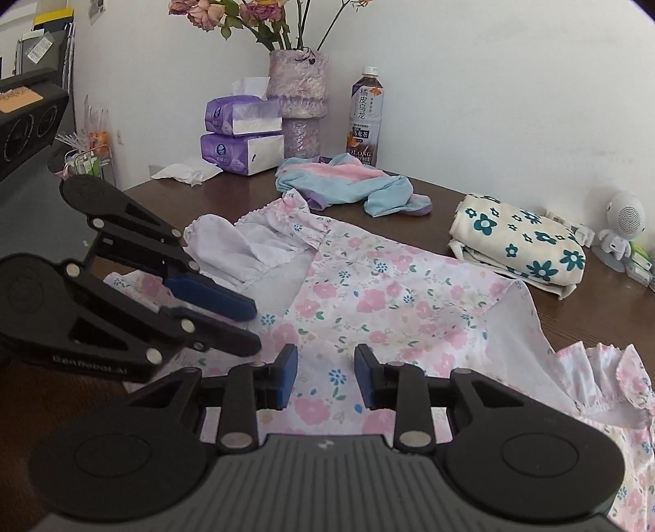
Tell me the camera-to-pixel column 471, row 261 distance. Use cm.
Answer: 31.5
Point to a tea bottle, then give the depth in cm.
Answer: column 366, row 119, 51.4cm
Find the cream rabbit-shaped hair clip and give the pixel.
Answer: Not in view.
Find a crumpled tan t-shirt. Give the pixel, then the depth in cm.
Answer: Crumpled tan t-shirt not found.
